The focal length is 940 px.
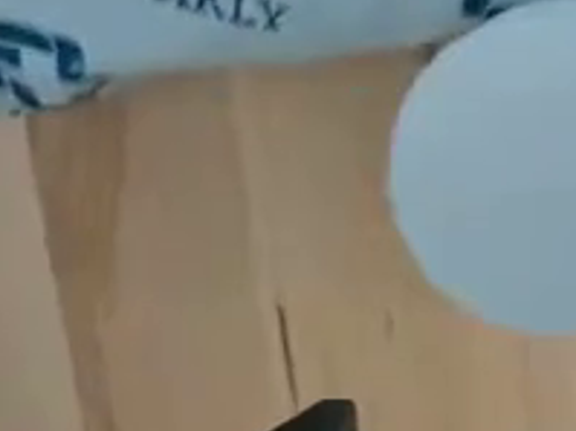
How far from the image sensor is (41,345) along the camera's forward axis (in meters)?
0.22

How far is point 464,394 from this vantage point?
18.5cm

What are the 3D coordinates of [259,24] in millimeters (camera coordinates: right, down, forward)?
(-3, -28, 147)

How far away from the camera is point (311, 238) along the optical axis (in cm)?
19.2

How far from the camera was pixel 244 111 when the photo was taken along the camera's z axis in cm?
19.1

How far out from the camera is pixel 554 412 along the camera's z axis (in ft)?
0.59

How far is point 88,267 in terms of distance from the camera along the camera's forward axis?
213mm

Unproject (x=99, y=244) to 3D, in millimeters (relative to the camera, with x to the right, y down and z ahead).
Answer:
(-37, 7, 210)

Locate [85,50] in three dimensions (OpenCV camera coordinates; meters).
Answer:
(-0.029, -0.024, 0.156)

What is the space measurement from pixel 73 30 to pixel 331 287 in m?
0.07

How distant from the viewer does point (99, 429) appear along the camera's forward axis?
0.22 m

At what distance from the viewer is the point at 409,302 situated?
18.7cm

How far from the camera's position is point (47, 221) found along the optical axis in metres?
0.21

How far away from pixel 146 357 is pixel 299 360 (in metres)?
0.04
